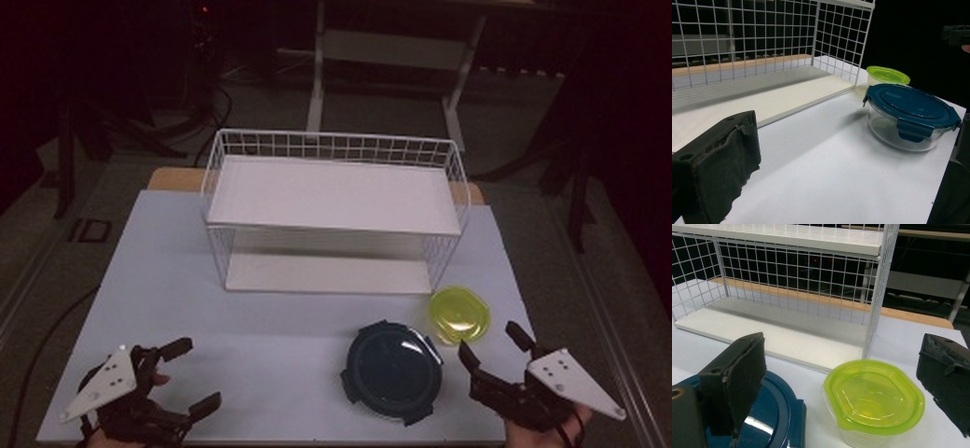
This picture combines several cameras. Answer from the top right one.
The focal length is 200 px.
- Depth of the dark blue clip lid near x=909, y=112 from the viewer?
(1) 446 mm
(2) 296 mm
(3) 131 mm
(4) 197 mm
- 2
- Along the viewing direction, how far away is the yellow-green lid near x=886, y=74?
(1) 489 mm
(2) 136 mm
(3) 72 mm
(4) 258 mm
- 1
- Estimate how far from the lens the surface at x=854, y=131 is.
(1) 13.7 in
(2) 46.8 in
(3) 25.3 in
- 1
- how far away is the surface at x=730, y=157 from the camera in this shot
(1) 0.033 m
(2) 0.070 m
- 2
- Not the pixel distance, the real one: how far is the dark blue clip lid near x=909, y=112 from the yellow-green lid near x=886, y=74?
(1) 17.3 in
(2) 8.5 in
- 2
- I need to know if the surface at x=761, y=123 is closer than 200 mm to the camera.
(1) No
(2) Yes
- 1
